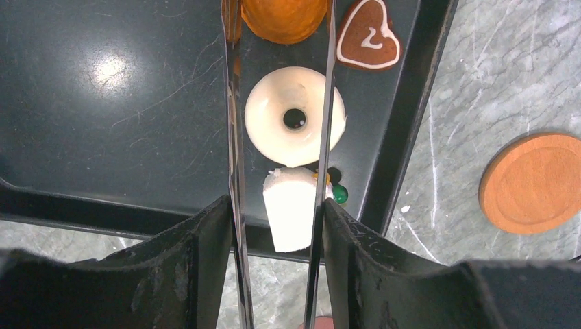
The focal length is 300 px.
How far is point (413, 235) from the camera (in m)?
0.26
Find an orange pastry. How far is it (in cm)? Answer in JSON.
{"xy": [284, 15], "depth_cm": 18.0}
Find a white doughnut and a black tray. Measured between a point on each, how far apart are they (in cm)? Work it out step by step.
White doughnut: at (294, 117), depth: about 20.7 cm
Black tray: at (103, 137), depth: about 23.2 cm
Difference in the image plane: about 15.2 cm
Depth difference = 23.2 - 20.7 = 2.5 cm
Total distance = sqrt(difference in the image plane^2 + depth difference^2) = sqrt(15.2^2 + 2.5^2) = 15.4 cm
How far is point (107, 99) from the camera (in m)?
0.22
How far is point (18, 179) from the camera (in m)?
0.24
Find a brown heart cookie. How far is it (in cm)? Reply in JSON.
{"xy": [368, 35], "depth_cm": 19.9}
